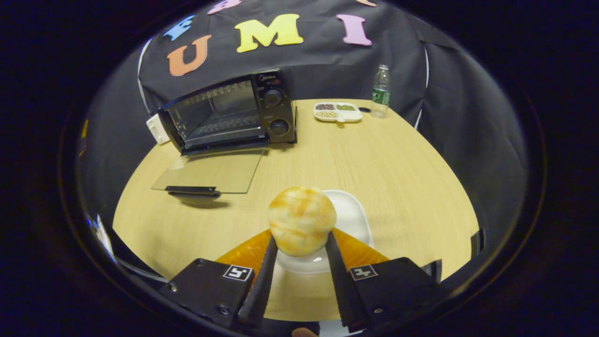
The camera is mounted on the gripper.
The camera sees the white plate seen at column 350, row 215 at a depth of 20.4 cm.
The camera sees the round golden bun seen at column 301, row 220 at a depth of 11.2 cm.
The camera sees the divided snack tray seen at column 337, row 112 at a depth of 42.7 cm.
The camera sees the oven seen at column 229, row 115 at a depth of 41.1 cm.
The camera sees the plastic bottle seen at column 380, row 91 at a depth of 35.5 cm.
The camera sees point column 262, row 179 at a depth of 27.8 cm.
